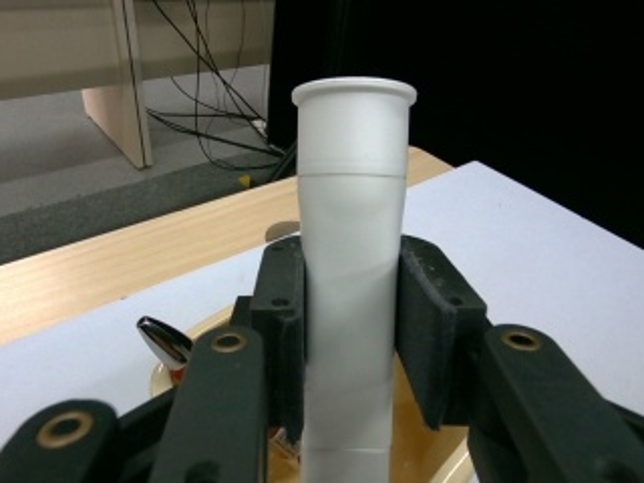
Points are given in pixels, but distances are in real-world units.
What's the spatial distance between the spot at (320, 226) and the spot at (15, 184)? No need to be exact.
Approx. 175 cm.
Which is closest to the camera between the spot at (15, 184) and the white tube at (349, 272)?
The white tube at (349, 272).
I want to know how far the white tube at (349, 272) is from the spot at (572, 347). No need to be exact.
Approx. 28 cm.
